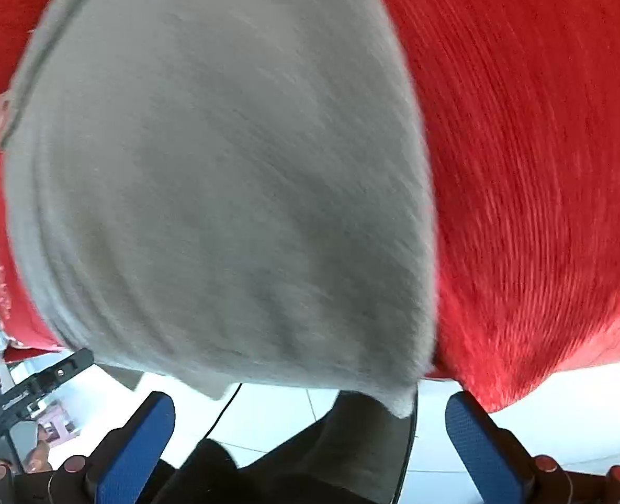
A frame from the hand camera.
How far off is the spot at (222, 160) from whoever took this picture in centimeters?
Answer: 9.9cm.
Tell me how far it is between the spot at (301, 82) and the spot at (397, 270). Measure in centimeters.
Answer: 6.1cm.
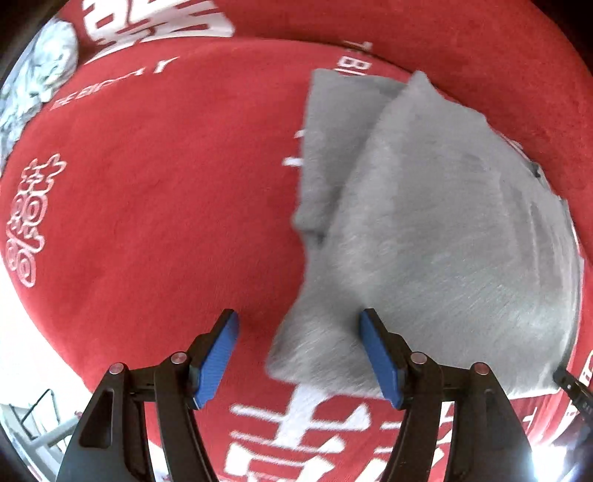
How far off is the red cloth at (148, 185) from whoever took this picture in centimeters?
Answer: 15.0cm.
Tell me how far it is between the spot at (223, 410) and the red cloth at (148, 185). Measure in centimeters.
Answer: 17.6cm.
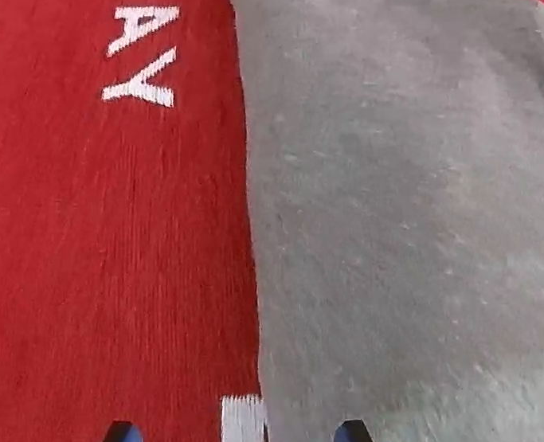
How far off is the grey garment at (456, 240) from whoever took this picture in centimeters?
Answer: 15.3cm.
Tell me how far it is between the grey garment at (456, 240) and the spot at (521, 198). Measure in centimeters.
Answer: 3.6cm.
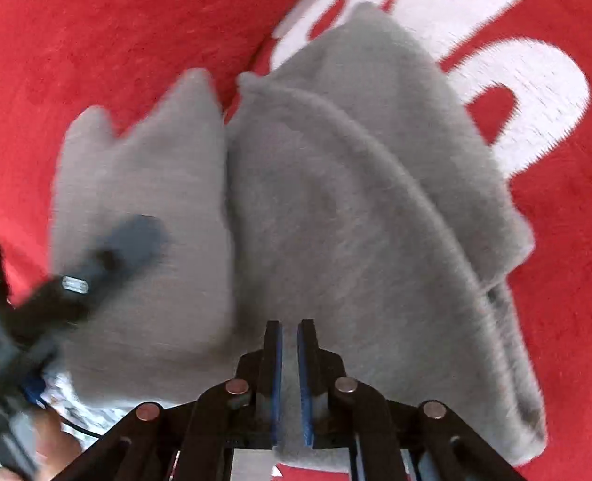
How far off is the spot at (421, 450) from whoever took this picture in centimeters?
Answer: 5.6cm.
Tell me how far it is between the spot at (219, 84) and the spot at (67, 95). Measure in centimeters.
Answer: 14.5cm.
